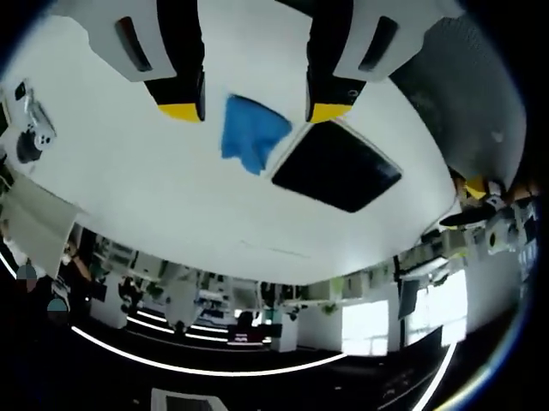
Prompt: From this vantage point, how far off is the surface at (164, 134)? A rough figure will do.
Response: 248mm

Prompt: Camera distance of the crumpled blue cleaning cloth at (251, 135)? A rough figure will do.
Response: 236mm

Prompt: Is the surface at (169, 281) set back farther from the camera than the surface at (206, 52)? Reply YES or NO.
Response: YES

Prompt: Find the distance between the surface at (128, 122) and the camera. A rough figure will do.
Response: 221mm

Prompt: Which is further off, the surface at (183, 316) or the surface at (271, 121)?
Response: the surface at (183, 316)

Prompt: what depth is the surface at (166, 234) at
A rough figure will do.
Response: 613mm

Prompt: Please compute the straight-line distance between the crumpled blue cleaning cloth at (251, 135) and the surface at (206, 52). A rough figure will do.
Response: 130mm

